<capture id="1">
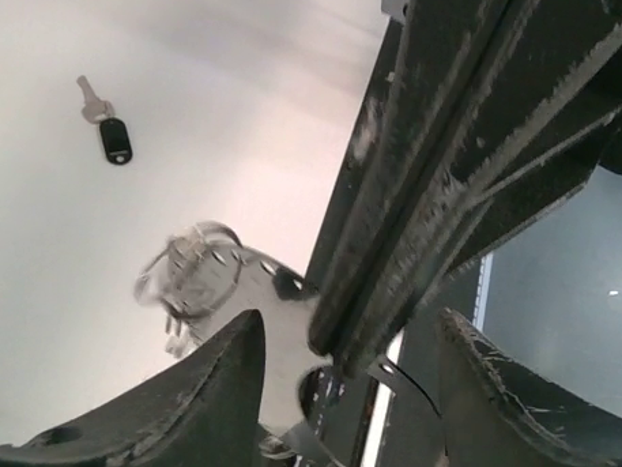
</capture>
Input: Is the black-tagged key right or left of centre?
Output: left
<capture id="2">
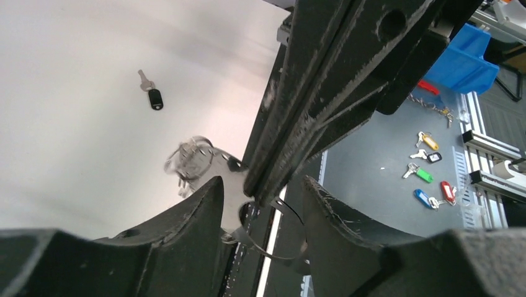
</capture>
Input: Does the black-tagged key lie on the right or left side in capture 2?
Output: left
